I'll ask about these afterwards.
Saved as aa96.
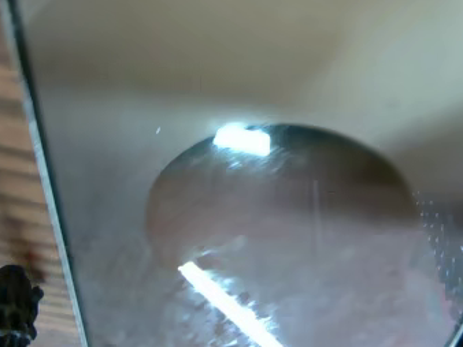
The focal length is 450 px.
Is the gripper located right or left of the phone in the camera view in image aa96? left
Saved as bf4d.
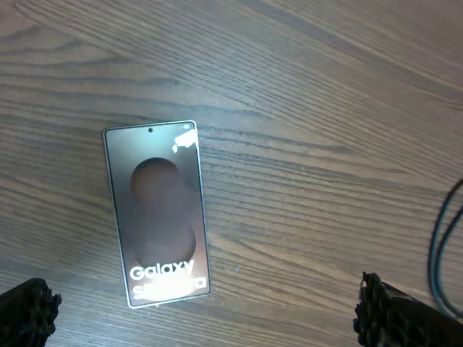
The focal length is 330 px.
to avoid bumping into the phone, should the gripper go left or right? right
